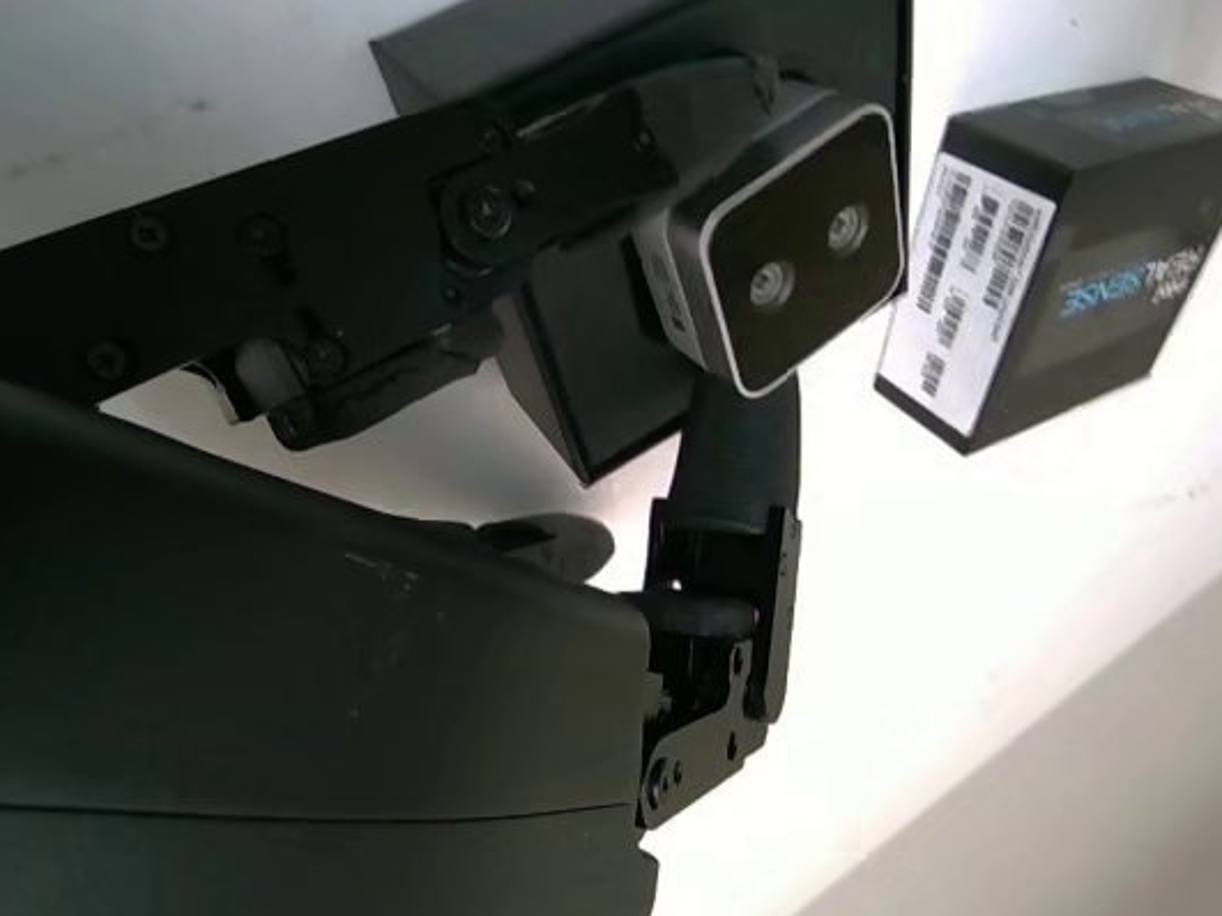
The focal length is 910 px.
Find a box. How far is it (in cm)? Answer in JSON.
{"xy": [1075, 210], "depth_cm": 21.1}
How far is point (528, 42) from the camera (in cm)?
13.1
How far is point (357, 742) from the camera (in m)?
0.066
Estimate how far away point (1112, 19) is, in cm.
24.2
